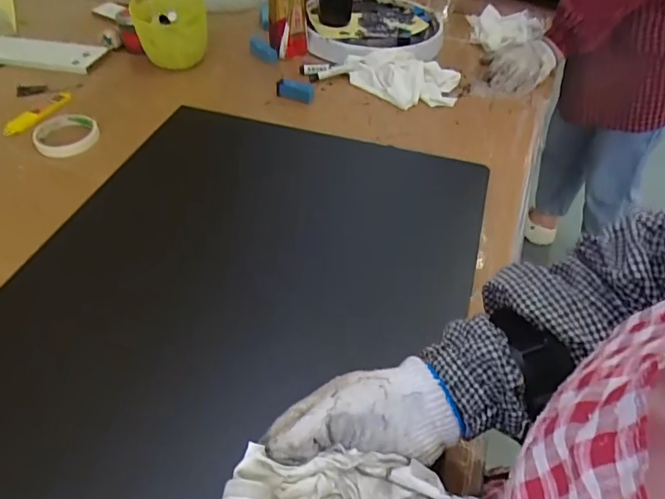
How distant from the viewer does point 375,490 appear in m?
0.31

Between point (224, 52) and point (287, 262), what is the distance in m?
0.40

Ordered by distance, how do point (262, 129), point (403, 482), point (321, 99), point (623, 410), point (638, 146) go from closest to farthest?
point (623, 410), point (403, 482), point (262, 129), point (321, 99), point (638, 146)

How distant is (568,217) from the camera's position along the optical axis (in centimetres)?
193.5

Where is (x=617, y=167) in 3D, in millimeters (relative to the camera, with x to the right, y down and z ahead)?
(893, -256, 1527)

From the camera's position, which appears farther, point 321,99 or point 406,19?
point 406,19

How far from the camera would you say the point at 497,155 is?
0.79 metres

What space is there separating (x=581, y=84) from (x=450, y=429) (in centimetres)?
111.0

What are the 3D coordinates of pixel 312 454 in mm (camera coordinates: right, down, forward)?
(-13, 136, 322)

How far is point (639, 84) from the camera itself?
121.5 centimetres

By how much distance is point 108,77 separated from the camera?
36.63 inches

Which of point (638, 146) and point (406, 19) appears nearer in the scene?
point (406, 19)

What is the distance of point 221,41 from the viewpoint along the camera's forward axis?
35.36 inches

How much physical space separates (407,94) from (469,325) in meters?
0.62

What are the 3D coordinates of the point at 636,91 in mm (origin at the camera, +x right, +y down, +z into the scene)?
(769, -399, 1234)

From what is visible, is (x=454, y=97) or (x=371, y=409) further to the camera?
(x=454, y=97)

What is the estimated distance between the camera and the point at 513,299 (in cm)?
35.6

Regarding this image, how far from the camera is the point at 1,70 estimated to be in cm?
89.1

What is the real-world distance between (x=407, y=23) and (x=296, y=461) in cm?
101.1

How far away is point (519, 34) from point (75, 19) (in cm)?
108.8

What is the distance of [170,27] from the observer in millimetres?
843

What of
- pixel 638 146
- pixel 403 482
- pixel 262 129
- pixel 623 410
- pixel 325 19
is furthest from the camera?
pixel 638 146

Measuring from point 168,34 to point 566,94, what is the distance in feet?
3.04
